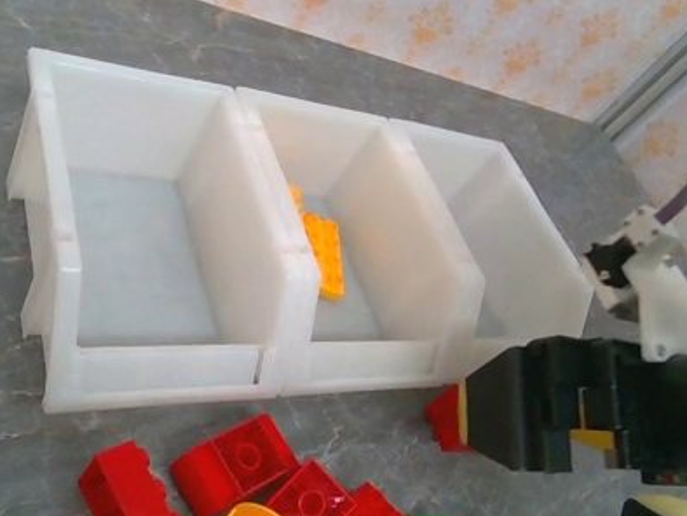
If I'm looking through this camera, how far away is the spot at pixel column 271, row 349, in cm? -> 34.3 cm
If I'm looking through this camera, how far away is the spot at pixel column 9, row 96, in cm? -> 41.8 cm
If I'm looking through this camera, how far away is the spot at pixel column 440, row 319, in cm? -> 42.2 cm
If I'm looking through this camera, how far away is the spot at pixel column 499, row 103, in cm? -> 81.7 cm
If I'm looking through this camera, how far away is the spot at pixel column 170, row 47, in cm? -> 54.4 cm
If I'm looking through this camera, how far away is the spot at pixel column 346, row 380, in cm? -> 37.8 cm
